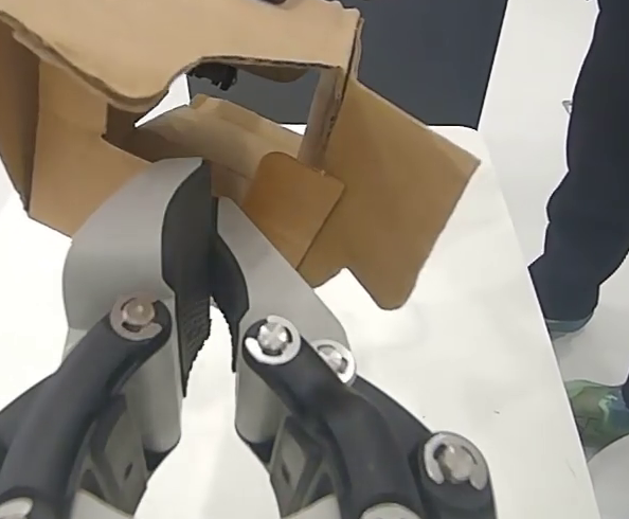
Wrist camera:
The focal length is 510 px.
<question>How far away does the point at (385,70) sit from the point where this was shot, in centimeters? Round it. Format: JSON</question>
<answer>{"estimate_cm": 121}</answer>
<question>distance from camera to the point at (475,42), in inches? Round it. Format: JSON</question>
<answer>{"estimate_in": 46}</answer>
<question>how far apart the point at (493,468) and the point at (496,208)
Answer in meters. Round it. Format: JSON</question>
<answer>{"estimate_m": 0.28}</answer>
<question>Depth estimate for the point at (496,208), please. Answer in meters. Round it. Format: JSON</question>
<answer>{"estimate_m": 0.58}</answer>
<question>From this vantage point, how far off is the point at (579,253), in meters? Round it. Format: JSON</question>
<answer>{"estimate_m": 1.09}</answer>
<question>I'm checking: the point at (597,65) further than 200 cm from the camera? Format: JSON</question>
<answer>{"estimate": false}</answer>
